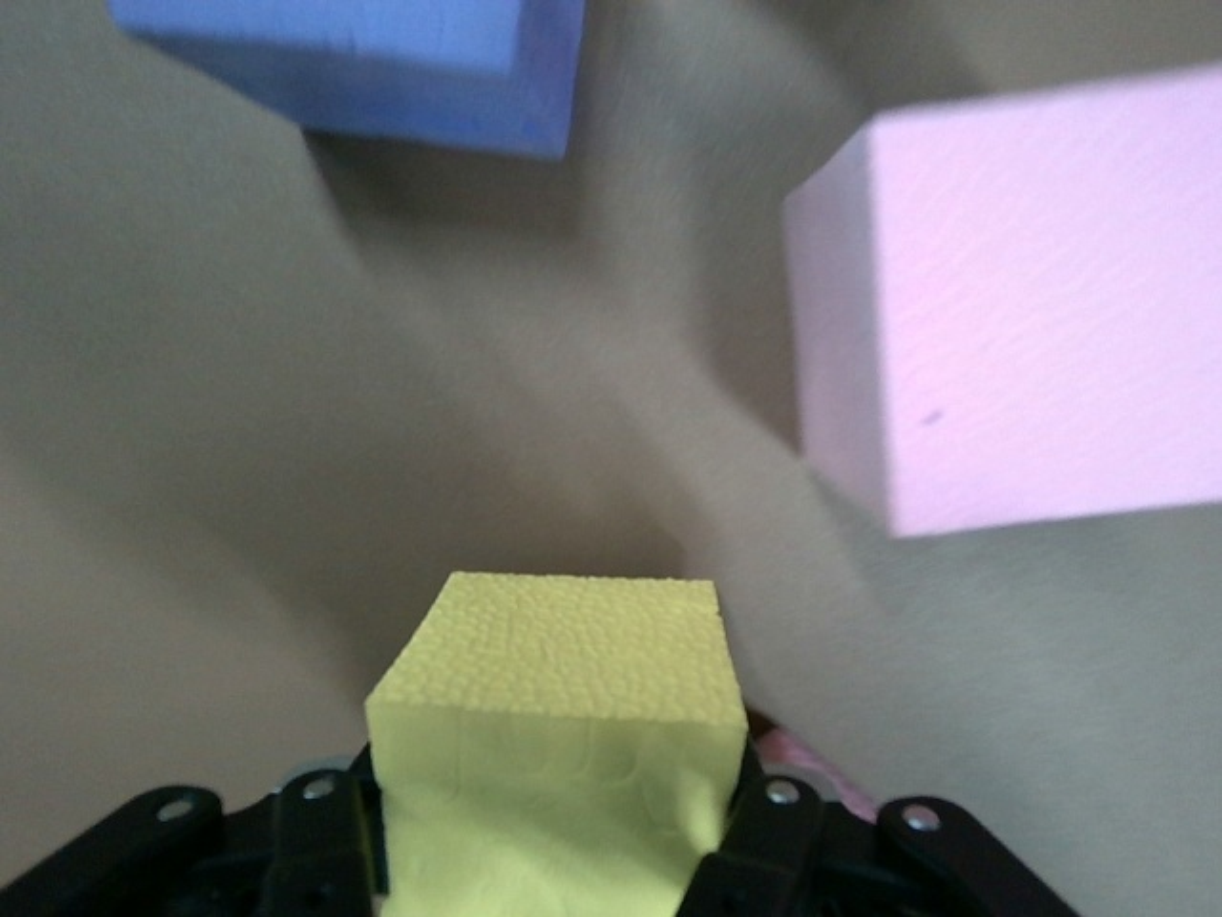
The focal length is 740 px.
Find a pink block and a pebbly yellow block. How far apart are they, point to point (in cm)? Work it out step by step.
Pink block: at (1007, 258), depth ~ 10.3 cm
Pebbly yellow block: at (558, 721), depth ~ 11.2 cm
Gap across the image ~ 9.3 cm
Depth gap = 11.2 - 10.3 = 0.9 cm
Distance = sqrt(gap across the image**2 + depth gap**2) = sqrt(9.3**2 + 0.9**2) = 9.3 cm
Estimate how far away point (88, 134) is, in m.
0.165
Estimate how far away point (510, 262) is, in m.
0.167
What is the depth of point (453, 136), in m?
0.154
